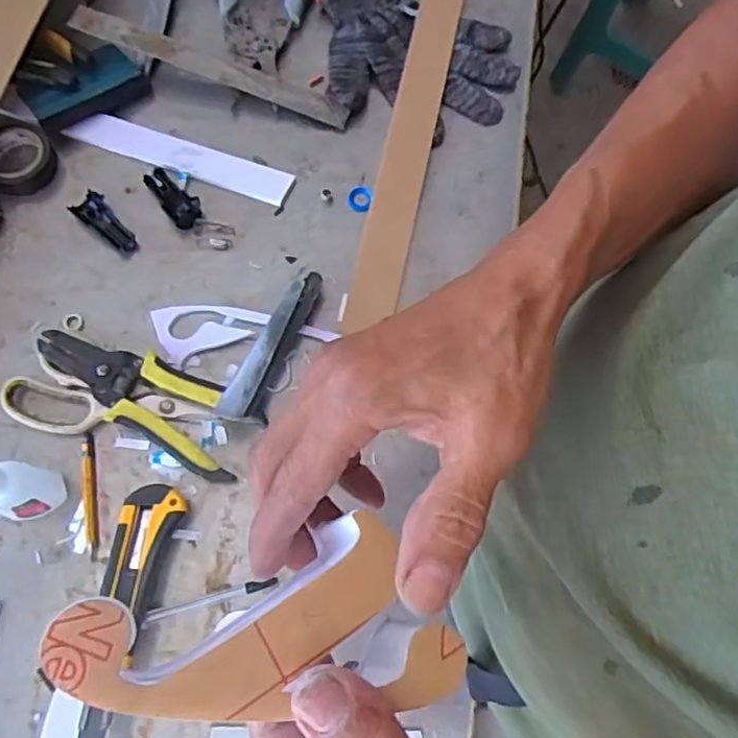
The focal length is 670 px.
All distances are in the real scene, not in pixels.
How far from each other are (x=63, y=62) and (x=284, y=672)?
0.57 metres

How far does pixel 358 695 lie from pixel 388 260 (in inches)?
15.49

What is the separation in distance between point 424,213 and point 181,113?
23.3cm

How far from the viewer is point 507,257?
261mm

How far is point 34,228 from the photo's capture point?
0.56m

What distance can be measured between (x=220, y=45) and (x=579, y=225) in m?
0.46

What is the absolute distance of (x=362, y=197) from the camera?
22.40 inches

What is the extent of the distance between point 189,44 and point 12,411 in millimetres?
347

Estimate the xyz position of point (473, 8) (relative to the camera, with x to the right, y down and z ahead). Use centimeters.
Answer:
(9.9, -34.0, 63.7)

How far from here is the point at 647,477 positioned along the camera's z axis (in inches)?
9.94

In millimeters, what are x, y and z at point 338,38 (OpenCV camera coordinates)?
(-27, -297, 605)

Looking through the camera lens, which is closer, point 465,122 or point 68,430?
point 68,430

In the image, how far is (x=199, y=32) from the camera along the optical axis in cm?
60.5

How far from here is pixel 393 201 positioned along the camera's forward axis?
570mm

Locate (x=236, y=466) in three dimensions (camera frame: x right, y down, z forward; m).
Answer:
(-0.098, 0.072, 0.500)

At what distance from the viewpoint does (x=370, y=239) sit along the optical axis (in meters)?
0.56

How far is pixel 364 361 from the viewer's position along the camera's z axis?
23.6cm

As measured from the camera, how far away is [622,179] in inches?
11.11

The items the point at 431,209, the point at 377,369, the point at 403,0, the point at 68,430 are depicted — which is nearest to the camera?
the point at 377,369

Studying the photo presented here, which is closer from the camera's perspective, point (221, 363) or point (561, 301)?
point (561, 301)

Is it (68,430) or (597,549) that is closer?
(597,549)

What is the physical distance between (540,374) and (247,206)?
1.274 ft

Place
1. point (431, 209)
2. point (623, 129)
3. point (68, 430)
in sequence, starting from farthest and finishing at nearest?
point (431, 209) → point (68, 430) → point (623, 129)
